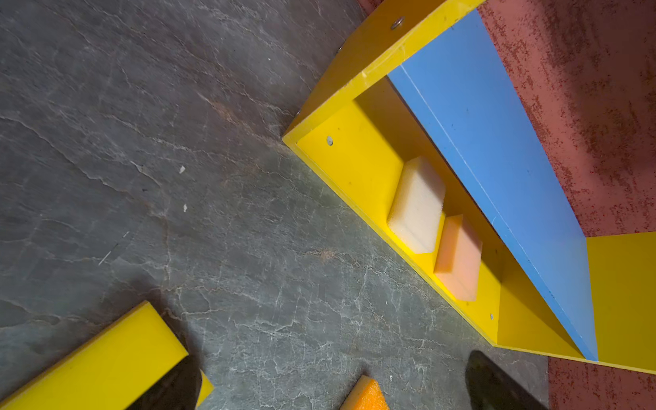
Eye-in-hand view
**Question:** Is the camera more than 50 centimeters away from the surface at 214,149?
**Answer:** no

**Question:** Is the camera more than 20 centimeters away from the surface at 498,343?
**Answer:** yes

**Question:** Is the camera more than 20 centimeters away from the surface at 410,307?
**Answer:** yes

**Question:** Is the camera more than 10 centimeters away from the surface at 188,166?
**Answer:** yes

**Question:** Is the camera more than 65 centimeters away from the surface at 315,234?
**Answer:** no

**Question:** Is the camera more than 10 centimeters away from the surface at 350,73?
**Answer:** yes

